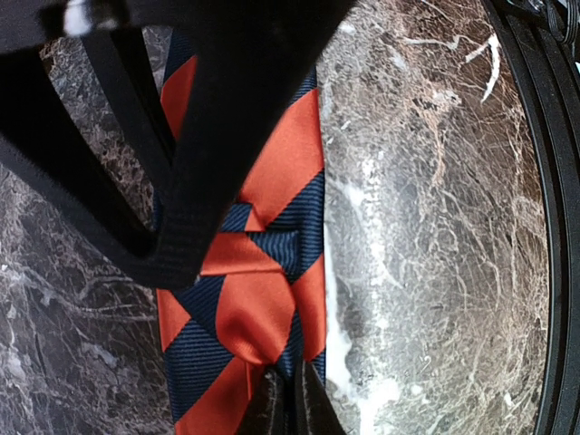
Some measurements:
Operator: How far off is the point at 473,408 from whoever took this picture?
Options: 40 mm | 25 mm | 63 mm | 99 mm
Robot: 99 mm
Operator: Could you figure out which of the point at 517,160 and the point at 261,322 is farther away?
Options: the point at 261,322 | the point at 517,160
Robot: the point at 517,160
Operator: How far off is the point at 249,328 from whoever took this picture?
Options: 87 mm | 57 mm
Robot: 87 mm
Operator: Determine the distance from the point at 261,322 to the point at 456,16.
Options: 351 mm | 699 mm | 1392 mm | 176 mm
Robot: 176 mm
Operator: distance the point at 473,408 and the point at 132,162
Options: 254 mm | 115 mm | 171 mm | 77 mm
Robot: 171 mm
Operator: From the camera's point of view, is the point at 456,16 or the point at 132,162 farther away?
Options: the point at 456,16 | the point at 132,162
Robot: the point at 456,16
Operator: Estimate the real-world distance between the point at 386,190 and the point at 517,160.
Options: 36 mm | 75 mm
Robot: 75 mm
